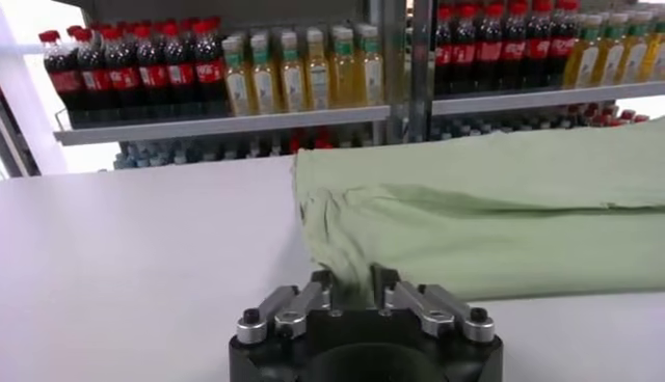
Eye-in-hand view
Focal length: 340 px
Question: So which is further, the spot at (182, 355) or the spot at (262, 121)? Answer in a sentence.
Answer: Depth comparison of the spot at (182, 355) and the spot at (262, 121): the farther is the spot at (262, 121).

Question: Is the spot at (595, 247) nearer the camera than the spot at (576, 200), or is it the reverse? Answer in a sentence.
Answer: In this photo, of the spot at (595, 247) and the spot at (576, 200), the one closer to the camera is the spot at (595, 247).

Question: Can you tell how far the spot at (151, 255) is from the camera? Answer in a sentence.
Answer: From the lens, the spot at (151, 255) is about 0.273 metres away.

Question: I'm wondering how far the spot at (151, 255) is from the spot at (433, 169). Answer in a sentence.
Answer: Taking depth into account, the spot at (433, 169) and the spot at (151, 255) are 0.286 metres apart.

Question: In this image, is the spot at (433, 169) over 0.6 metres away from the camera? Reply YES or NO.
Answer: NO

Question: Please report the distance between the lens and the spot at (483, 29). Answer in a sentence.
Answer: From the lens, the spot at (483, 29) is about 0.918 metres away.

